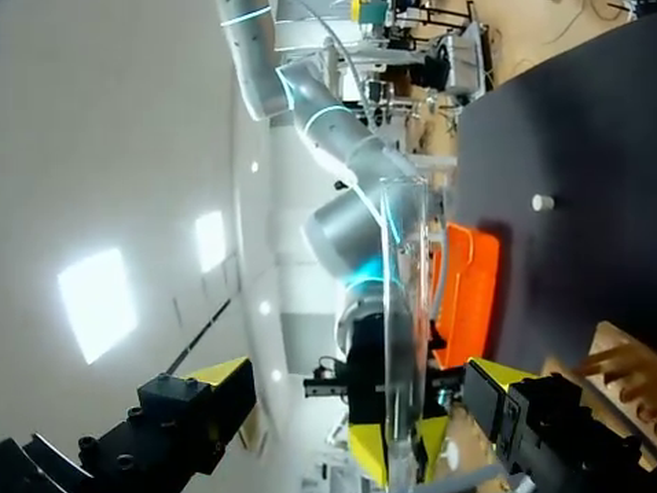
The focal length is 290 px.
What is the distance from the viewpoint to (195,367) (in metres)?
2.586

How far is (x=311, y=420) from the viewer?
494.5cm

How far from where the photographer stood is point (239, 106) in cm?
361.4

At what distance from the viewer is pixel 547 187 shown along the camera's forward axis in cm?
32.2

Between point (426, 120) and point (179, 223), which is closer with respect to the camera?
point (179, 223)

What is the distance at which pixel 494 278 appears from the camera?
48.7cm

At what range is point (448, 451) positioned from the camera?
2.315m

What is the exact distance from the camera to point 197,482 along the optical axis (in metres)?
1.999

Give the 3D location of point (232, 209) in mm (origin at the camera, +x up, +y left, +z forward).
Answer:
(510, 1314, 3844)

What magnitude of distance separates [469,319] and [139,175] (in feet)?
7.738

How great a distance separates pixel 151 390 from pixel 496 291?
563 millimetres

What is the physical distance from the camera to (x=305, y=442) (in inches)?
173.49

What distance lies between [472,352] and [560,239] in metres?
0.315

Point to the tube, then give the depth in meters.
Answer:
[404, 298], 0.114 meters

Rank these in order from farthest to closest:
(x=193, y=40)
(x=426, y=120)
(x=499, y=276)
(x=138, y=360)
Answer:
(x=426, y=120)
(x=193, y=40)
(x=138, y=360)
(x=499, y=276)

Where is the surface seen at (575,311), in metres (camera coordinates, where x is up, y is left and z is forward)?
(-0.079, -0.304, 0.260)

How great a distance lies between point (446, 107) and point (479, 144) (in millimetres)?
2143

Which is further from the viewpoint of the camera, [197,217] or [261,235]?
[261,235]
